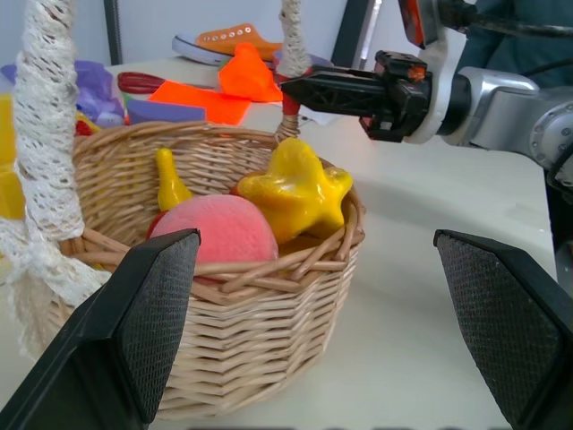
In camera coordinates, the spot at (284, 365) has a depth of 0.184 m.
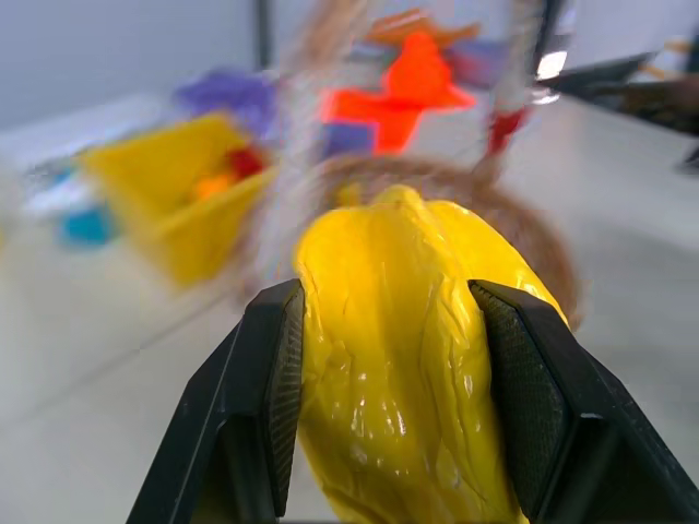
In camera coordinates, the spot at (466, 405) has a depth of 0.073 m.
